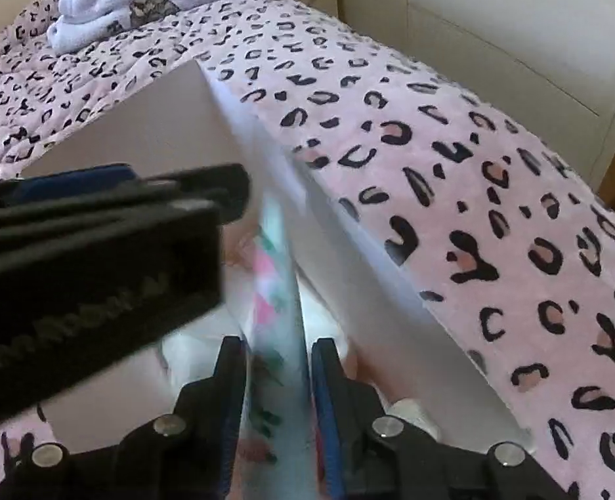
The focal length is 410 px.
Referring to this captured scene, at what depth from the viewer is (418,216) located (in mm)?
329

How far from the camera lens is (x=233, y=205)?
127 mm

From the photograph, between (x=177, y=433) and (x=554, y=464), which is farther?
(x=554, y=464)

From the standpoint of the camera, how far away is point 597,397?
0.231 metres

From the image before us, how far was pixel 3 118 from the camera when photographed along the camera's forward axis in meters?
0.617

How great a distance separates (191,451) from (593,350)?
0.312m

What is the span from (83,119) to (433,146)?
49.0cm

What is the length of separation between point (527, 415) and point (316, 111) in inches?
14.19

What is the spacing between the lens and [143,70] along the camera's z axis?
1.935 feet

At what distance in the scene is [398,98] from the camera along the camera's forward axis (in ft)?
1.387

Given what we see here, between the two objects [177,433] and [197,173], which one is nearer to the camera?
[177,433]

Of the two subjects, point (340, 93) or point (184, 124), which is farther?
point (340, 93)

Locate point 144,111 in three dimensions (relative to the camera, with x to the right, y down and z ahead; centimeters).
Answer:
(-7.6, -6.5, 17.0)

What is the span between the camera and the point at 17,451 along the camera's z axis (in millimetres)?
231

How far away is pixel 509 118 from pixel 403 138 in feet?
0.517

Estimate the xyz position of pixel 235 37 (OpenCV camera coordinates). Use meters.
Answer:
(-0.122, -0.375, 0.630)

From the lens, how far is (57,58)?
0.761 meters
